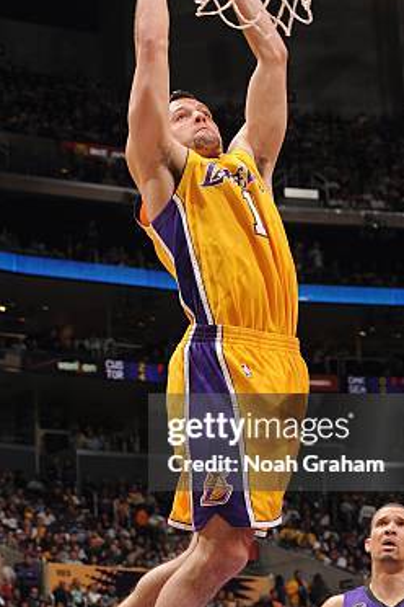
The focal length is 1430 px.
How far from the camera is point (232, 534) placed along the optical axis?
16.6ft

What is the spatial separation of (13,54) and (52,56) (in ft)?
3.04

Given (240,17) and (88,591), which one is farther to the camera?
(88,591)

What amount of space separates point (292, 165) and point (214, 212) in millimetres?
25641

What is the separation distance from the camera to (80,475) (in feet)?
90.9

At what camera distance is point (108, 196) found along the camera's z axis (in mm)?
28796

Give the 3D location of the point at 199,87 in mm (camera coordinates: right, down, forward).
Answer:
(-57, -5005, 33008)

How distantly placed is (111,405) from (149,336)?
1.68 m

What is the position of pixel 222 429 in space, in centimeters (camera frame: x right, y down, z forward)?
(7, 45, 507)

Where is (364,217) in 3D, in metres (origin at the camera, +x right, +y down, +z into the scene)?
(3.47, -1.83, 30.51)

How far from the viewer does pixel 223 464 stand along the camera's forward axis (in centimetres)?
507

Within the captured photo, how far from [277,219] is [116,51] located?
2794 cm

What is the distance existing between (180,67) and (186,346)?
2847cm

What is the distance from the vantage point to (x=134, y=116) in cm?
525

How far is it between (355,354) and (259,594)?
11.6 m

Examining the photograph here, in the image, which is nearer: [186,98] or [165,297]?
[186,98]

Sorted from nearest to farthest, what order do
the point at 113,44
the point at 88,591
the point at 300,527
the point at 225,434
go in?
the point at 225,434 → the point at 88,591 → the point at 300,527 → the point at 113,44

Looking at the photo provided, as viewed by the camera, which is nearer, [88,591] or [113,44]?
[88,591]

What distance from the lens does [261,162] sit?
19.3ft

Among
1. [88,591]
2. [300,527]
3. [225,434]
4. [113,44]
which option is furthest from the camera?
[113,44]

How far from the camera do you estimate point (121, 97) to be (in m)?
31.4

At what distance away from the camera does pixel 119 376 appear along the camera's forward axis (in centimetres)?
2844

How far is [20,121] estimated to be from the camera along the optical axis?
28.9 m
